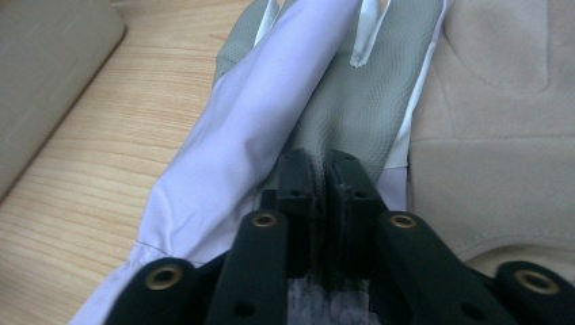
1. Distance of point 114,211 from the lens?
approximately 161 millimetres
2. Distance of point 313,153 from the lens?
approximately 103 millimetres
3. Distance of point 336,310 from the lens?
approximately 82 millimetres
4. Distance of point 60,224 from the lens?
approximately 167 millimetres
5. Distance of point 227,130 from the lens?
approximately 90 millimetres
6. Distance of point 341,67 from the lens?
approximately 120 millimetres
